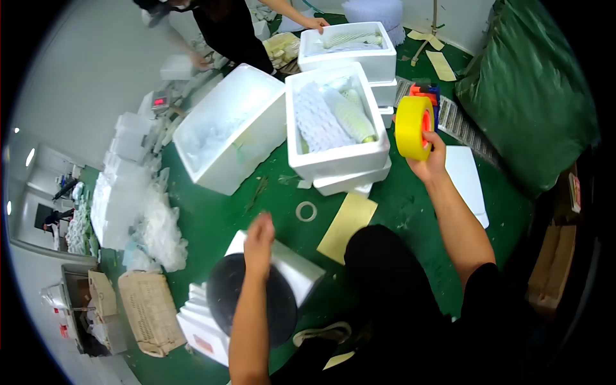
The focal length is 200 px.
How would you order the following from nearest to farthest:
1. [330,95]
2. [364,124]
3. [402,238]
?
[364,124]
[330,95]
[402,238]

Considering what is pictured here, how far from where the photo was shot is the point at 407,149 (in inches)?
12.30

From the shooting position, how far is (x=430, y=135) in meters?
0.320

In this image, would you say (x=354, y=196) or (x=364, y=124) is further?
(x=354, y=196)

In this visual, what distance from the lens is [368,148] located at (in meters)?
0.456

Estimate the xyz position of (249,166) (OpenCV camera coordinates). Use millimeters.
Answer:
(-292, -133, 987)

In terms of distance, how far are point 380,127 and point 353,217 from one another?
0.482 metres

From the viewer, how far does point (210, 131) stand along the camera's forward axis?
40.65 inches

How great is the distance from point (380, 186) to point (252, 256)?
66.4 centimetres

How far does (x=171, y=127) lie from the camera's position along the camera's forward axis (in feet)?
4.477

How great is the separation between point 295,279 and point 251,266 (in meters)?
0.247

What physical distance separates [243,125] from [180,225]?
2.669 feet

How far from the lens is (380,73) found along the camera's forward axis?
59.1cm

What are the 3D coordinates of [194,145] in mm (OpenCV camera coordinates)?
(-640, -272, 988)

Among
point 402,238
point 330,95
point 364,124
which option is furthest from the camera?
point 402,238

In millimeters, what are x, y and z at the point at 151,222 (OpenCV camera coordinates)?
(-1097, 214, 1076)

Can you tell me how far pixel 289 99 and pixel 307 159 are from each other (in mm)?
217

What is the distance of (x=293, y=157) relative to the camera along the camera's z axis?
0.502 m

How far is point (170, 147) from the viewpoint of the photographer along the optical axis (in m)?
1.385

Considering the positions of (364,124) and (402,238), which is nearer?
(364,124)

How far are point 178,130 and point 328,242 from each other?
1.017m

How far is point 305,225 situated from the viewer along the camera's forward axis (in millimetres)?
893
